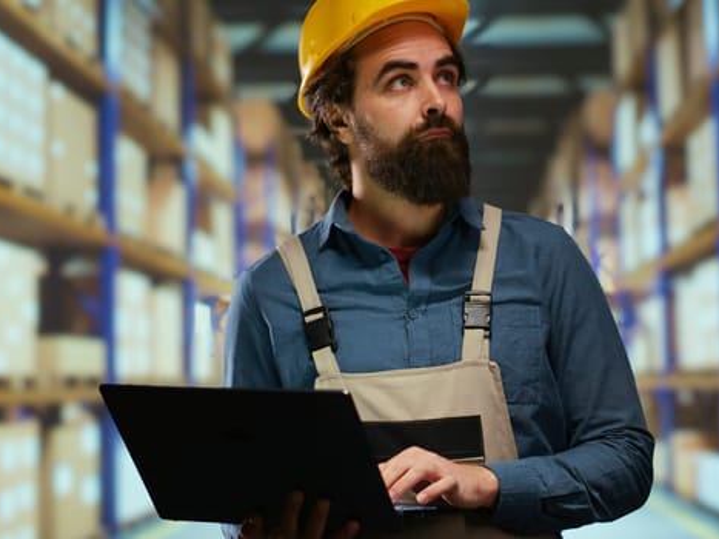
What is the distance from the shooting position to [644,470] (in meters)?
1.47

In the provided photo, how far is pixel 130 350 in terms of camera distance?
5.32 m

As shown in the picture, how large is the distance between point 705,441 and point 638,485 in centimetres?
520

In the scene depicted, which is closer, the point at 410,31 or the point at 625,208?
the point at 410,31

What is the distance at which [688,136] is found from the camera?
587 centimetres

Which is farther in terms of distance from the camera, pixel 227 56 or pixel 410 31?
pixel 227 56

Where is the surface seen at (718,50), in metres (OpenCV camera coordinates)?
(1.70, -1.04, 4.89)

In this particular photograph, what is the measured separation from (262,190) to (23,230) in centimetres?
149

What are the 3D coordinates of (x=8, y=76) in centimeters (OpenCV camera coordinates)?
(-130, -72, 391)

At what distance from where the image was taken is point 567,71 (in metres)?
4.71

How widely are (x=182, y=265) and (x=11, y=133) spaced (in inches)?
79.1

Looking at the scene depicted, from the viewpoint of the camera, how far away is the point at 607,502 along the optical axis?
1447mm

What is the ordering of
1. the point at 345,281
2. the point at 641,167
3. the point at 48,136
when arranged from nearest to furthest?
the point at 345,281, the point at 48,136, the point at 641,167

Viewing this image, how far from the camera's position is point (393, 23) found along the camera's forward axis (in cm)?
170

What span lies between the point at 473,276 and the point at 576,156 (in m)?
3.32

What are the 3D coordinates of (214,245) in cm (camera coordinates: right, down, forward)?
(-88, -15, 638)

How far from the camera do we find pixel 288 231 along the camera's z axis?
2.19m

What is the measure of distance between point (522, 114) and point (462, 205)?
2268 millimetres

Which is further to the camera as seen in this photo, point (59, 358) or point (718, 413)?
point (718, 413)

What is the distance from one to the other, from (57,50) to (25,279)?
38.2 inches

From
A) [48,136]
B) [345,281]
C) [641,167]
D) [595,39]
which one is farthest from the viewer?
[641,167]

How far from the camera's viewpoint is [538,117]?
13.8ft

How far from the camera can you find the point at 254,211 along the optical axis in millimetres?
4123
